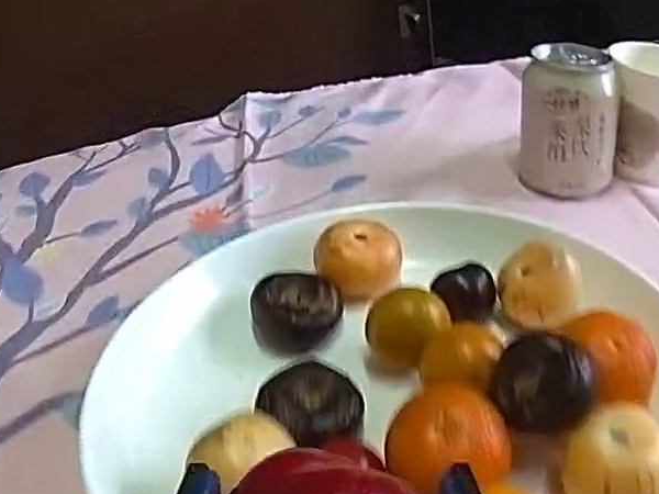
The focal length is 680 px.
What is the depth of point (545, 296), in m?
0.296
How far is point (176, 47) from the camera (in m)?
1.031
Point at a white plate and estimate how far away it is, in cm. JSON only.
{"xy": [186, 363], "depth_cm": 30.4}
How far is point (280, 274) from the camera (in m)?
0.327
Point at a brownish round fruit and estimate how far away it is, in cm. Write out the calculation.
Position in the image: (357, 255)
Edges: (314, 259), (401, 259)
Apparent size = 401 - 314 = 87 px
Actual size ≈ 4.3 cm
Distance = focal length × actual size / apparent size = 680 × 4.3 / 87 = 33.6 cm
